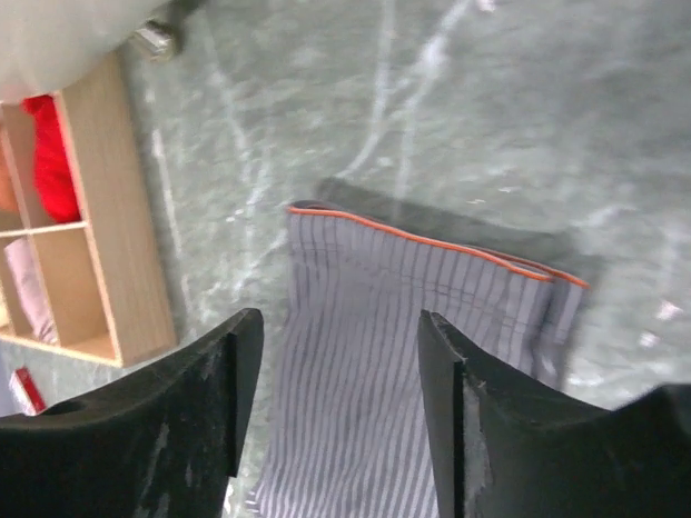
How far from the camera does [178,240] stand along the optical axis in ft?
1.241

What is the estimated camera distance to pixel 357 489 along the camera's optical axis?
30.6 cm

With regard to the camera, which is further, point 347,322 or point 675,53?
point 347,322

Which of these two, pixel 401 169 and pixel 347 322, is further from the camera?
pixel 347 322

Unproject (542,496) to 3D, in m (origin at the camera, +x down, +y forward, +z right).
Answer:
(0.029, 0.057, 0.024)

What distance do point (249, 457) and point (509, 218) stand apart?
0.938 feet

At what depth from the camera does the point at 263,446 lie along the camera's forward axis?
1.213 feet

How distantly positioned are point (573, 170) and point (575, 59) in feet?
0.143

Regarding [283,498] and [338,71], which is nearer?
[338,71]

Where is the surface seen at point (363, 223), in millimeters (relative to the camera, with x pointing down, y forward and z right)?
(-18, 250, 9)

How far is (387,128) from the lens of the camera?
24.5 centimetres

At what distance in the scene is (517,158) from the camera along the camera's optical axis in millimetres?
209

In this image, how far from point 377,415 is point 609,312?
0.458ft

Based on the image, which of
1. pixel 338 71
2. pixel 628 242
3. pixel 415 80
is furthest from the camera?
pixel 338 71

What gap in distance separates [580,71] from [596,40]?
0.040ft

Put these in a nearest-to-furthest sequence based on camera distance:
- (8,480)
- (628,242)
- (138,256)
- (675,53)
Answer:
1. (8,480)
2. (675,53)
3. (628,242)
4. (138,256)

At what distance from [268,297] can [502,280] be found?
17.1cm

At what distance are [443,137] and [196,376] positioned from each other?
173 millimetres

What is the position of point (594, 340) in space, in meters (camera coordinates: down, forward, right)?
(0.036, 0.205, 0.108)

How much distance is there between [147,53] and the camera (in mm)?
324

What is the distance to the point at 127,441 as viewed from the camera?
6.6 cm

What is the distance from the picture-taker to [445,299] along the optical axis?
9.15 inches

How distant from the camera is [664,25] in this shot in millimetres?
168
